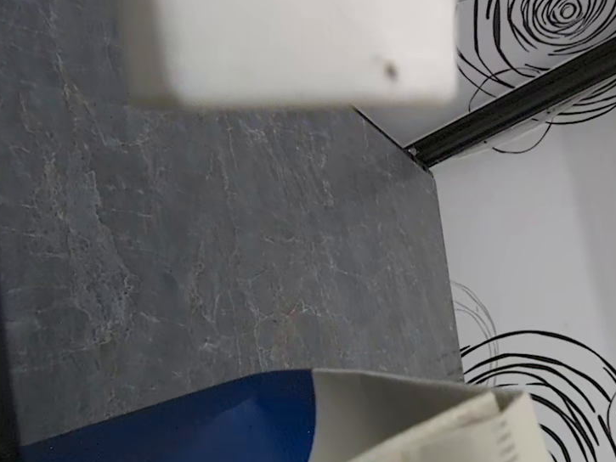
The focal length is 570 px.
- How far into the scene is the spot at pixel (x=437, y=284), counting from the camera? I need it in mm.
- 675 millimeters.
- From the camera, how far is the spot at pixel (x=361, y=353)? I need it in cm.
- 51.5 centimeters.
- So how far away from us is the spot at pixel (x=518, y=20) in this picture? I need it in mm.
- 639 millimeters.
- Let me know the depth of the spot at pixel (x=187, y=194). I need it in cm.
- 43.3 centimeters.
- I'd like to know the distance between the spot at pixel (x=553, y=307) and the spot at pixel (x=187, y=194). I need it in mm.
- 437 millimeters.
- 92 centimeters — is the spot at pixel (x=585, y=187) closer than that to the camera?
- Yes.
